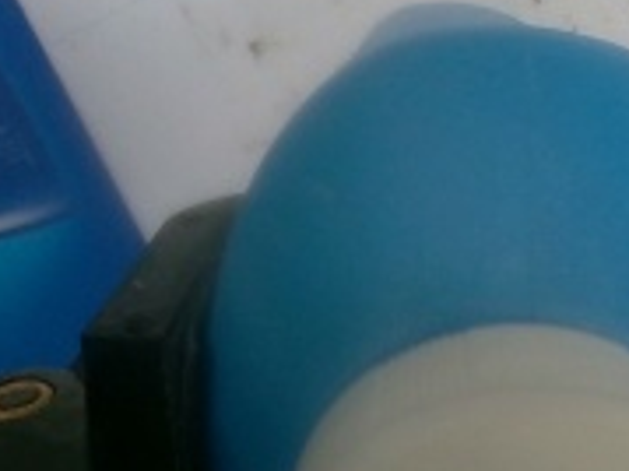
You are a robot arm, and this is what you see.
**Question:** What is the depth value of the bottle near (493, 216)?
Options: 2.8 inches | 5.9 inches | 1.3 inches | 12.7 inches
**Answer:** 2.8 inches

**Question:** How far apart, point to point, are the bottle near (493, 216) and pixel (128, 8)?
Options: 11.3 inches | 15.9 inches
**Answer:** 11.3 inches

**Question:** What's the camera depth reading for pixel (36, 29)?
Options: 7.2 inches | 13.1 inches
**Answer:** 13.1 inches

**Question:** quick q: pixel (507, 177) under 1.4 inches from the cam?
Options: Yes | No
**Answer:** No

